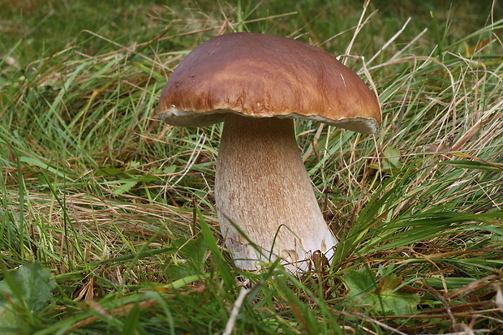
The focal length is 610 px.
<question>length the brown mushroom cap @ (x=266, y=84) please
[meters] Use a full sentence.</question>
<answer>The longest visible dimension of the brown mushroom cap @ (x=266, y=84) is 0.126 meters.</answer>
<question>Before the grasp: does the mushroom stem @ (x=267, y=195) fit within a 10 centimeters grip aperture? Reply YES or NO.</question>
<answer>YES</answer>
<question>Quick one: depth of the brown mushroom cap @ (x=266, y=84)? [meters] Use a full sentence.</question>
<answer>Looking through the camera, the brown mushroom cap @ (x=266, y=84) is about 0.364 meters away.</answer>
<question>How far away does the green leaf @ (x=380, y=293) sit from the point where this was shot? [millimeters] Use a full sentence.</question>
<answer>The z-distance from the camera to the green leaf @ (x=380, y=293) is 370 millimeters.</answer>
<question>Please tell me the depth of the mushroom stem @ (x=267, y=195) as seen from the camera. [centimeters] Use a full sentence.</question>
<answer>The mushroom stem @ (x=267, y=195) lies at roughly 43.1 centimeters from the camera.</answer>
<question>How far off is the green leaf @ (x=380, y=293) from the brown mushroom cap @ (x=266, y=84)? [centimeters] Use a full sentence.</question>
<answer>The distance separating the brown mushroom cap @ (x=266, y=84) and the green leaf @ (x=380, y=293) is roughly 14.3 centimeters.</answer>
